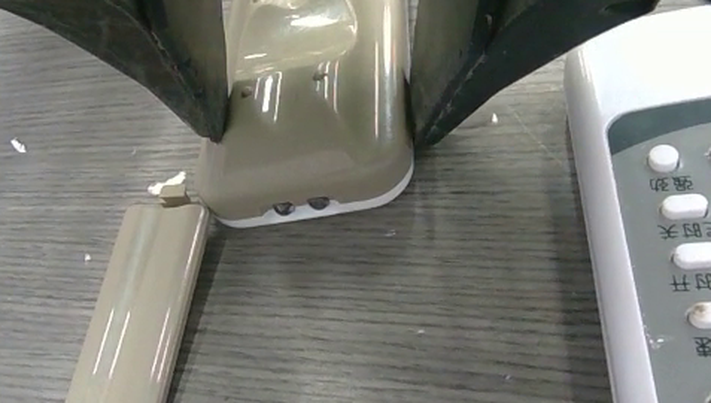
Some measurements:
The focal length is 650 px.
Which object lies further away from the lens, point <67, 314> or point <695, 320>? point <67, 314>
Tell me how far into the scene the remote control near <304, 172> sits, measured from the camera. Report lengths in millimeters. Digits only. 131
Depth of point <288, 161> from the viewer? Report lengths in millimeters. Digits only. 132
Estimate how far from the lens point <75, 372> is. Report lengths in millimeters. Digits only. 138
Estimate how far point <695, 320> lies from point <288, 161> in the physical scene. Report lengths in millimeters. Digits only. 77
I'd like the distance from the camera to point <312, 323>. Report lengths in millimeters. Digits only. 130
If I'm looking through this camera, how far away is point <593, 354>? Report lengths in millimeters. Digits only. 112
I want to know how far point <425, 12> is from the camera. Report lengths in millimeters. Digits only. 128
